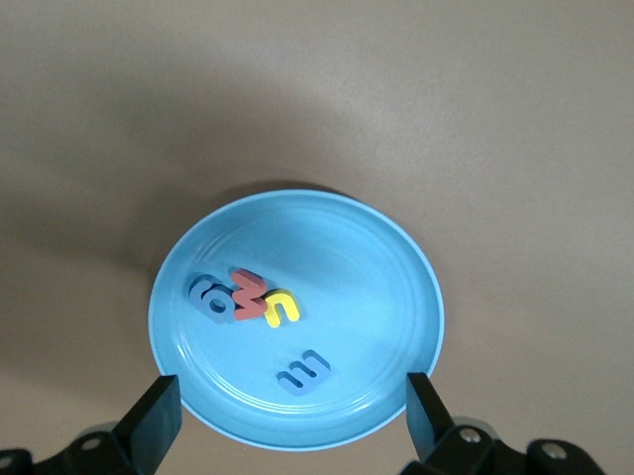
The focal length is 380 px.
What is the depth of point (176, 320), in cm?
26.2
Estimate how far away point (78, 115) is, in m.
0.234
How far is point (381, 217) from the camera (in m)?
0.231
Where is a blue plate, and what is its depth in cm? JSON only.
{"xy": [311, 383], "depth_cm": 28.5}
